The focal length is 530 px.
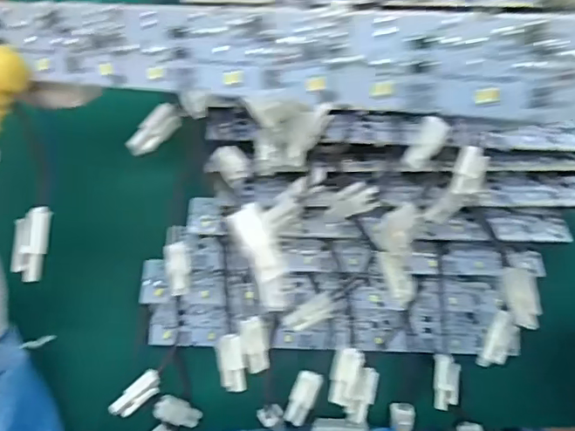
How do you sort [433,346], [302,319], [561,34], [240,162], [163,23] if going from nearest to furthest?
[561,34] < [163,23] < [240,162] < [302,319] < [433,346]

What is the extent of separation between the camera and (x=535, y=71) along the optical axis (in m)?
0.124

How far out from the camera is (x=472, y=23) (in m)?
0.123

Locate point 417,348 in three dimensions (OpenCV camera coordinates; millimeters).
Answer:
(67, 69, 291)

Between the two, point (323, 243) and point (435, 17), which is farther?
point (323, 243)

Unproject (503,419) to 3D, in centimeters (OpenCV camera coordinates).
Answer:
(12.9, 12.2, 34.3)

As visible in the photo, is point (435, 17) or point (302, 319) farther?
point (302, 319)

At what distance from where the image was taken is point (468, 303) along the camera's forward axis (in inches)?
11.32

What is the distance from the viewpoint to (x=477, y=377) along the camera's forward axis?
13.70 inches

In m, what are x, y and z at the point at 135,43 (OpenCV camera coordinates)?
(-0.044, -0.050, 0.148)

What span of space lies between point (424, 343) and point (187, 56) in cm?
20.9

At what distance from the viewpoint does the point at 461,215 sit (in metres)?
0.289

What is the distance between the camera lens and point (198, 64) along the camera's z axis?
5.73 inches

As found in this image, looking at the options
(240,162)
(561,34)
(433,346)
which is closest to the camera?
(561,34)

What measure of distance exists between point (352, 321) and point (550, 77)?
0.188 meters

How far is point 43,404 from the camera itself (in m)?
0.257

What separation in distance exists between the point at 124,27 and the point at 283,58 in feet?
0.156

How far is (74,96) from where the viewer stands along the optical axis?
0.181m

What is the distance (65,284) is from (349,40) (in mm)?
214

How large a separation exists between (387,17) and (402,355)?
0.682ft

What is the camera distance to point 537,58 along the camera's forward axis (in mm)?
123

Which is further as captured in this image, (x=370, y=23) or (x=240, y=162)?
(x=240, y=162)
